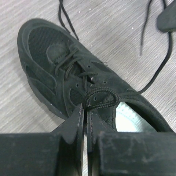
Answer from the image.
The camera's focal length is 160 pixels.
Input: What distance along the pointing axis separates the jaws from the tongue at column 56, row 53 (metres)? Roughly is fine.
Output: 0.09 metres or so.
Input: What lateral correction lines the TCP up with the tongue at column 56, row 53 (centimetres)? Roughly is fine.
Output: For the tongue at column 56, row 53: 4 centimetres left.
